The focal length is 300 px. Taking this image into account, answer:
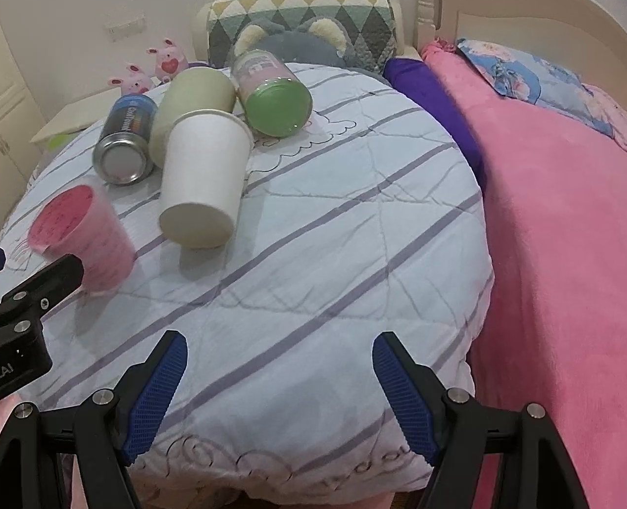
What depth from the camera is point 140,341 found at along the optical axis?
16.3 centimetres

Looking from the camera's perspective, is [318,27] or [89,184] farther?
[318,27]

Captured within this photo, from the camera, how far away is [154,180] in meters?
0.26

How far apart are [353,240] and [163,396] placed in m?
0.15

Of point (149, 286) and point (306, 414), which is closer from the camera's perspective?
point (306, 414)

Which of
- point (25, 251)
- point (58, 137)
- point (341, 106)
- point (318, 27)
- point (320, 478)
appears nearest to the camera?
point (320, 478)

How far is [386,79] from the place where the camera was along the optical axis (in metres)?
0.76

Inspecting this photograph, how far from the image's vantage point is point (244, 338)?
16.3 centimetres

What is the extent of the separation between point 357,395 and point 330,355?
0.085 feet

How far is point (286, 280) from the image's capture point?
186 mm

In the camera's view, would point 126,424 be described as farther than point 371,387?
No

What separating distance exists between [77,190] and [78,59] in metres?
1.68

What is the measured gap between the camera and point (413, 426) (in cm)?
7.6

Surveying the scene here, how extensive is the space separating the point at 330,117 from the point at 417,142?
0.10 meters

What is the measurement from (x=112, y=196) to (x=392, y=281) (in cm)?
26.9

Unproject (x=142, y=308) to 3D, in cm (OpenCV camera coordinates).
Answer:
(-11.3, 3.7, 17.7)

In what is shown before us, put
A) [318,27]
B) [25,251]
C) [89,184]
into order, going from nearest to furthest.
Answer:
1. [89,184]
2. [25,251]
3. [318,27]

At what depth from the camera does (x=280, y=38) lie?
755 mm

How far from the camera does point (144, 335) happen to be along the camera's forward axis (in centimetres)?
16.5

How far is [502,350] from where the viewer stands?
422mm

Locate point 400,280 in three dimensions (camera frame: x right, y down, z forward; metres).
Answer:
(0.054, 0.016, 0.182)

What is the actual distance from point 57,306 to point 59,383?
6.6 cm

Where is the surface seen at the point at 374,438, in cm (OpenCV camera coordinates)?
(3.5, 9.7, 13.8)
